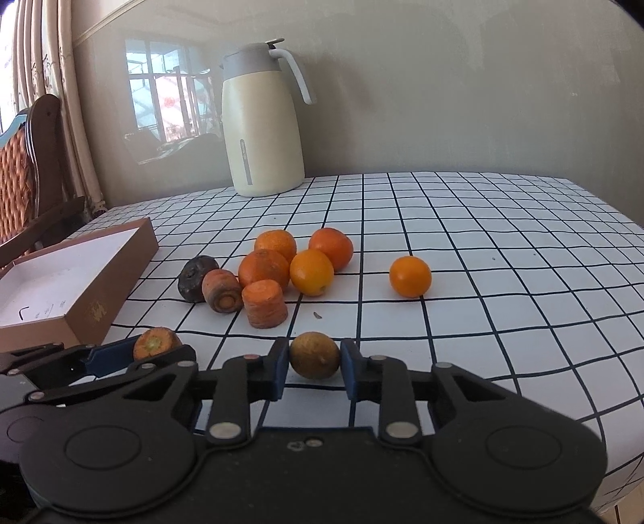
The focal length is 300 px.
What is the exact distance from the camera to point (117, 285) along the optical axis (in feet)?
0.82

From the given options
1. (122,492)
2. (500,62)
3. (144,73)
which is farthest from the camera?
(144,73)

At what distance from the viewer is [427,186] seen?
450 mm

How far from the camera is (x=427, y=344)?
17.6 cm

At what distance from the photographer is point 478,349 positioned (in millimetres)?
164

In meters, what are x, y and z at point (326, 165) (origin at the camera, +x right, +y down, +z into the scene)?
(0.021, -0.217, 0.581)

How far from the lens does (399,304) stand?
21.5 centimetres

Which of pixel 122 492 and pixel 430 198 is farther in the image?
pixel 430 198

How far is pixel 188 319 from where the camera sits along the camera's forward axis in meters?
0.23

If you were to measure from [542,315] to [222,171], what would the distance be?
0.64 metres

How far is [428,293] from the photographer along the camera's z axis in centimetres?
22.0

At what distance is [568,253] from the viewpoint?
23.5 centimetres

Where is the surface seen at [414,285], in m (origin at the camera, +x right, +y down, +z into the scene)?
(0.070, 0.008, 0.207)

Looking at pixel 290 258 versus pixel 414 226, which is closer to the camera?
pixel 290 258

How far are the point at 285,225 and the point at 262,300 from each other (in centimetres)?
18.7

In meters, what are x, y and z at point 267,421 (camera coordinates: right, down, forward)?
(-0.026, 0.077, 0.144)

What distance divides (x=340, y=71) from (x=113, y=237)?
0.49m

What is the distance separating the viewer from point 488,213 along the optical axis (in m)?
0.34

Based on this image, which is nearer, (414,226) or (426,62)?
(414,226)

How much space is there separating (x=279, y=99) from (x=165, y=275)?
1.084ft

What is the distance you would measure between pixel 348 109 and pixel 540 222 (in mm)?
399

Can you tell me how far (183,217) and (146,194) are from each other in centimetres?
31.8

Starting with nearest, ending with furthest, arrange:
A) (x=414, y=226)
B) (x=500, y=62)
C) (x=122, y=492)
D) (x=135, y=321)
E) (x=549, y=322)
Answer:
(x=122, y=492) < (x=549, y=322) < (x=135, y=321) < (x=414, y=226) < (x=500, y=62)
